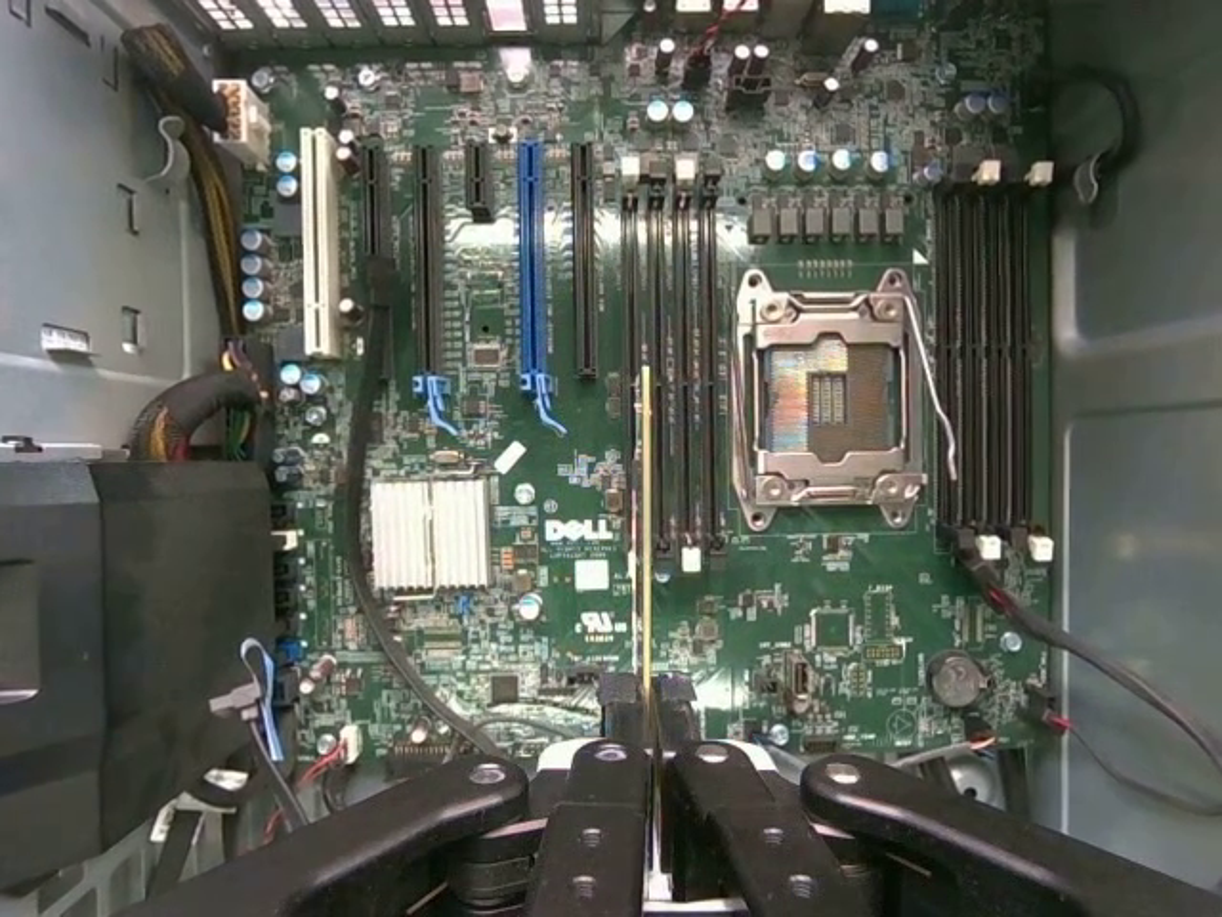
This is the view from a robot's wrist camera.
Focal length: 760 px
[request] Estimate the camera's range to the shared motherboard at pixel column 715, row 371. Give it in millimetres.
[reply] 299mm
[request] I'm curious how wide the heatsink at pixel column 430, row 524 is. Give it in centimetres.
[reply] 4.5cm
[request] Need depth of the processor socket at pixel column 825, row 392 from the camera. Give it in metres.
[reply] 0.299m
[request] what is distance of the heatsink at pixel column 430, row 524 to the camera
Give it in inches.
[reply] 11.6in
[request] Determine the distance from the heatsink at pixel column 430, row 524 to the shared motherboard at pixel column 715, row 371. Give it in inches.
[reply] 5.0in
